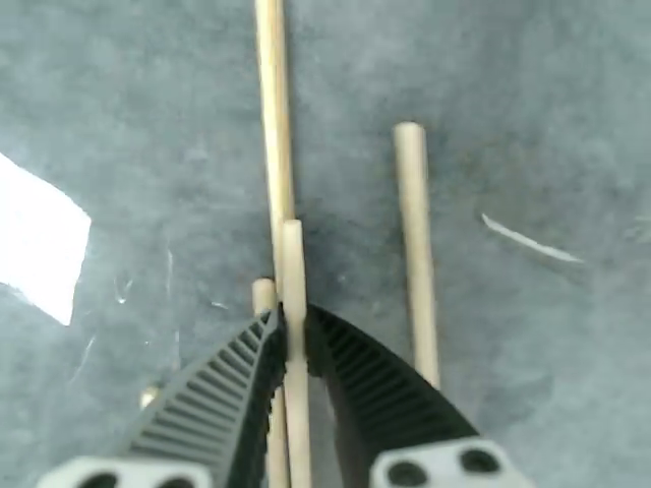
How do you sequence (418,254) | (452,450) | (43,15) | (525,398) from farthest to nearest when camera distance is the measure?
(525,398)
(418,254)
(43,15)
(452,450)

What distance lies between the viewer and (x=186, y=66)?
4.25 inches

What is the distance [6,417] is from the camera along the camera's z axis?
126mm

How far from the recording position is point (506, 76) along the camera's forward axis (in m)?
0.121

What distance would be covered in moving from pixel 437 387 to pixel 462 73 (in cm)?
9.2

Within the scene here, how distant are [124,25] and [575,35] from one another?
11.2 cm

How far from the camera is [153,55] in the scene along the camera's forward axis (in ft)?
0.348

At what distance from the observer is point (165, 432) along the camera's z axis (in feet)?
0.269

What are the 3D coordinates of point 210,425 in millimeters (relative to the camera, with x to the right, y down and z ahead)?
(-21, 33, 84)

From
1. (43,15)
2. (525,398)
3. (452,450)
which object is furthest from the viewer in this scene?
(525,398)

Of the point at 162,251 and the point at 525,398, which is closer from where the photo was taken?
the point at 162,251

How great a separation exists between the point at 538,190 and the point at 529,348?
51mm

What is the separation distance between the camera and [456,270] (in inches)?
5.31

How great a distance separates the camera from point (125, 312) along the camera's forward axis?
0.122 m

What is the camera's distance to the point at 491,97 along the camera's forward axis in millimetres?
122

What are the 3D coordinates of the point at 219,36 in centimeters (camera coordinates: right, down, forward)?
(-2.4, -4.9, 10.7)

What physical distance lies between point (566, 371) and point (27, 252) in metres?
0.163

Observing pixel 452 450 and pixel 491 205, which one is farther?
pixel 491 205

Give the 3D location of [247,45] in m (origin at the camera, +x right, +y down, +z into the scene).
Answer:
(-0.018, -0.047, 0.109)

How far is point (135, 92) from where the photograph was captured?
0.108 meters

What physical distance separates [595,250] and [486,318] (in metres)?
0.039

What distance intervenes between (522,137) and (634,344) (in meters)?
0.084

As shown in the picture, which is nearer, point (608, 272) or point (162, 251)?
point (162, 251)
